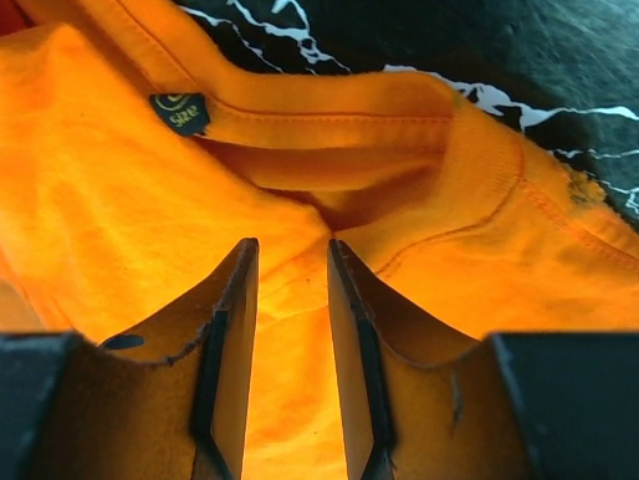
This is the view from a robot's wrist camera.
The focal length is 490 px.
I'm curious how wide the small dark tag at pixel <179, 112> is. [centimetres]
1.4 cm.
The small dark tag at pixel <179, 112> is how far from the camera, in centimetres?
13.4 cm.
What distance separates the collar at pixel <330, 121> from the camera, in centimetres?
12.9 cm.
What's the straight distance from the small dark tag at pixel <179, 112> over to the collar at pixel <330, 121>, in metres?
0.041 m.
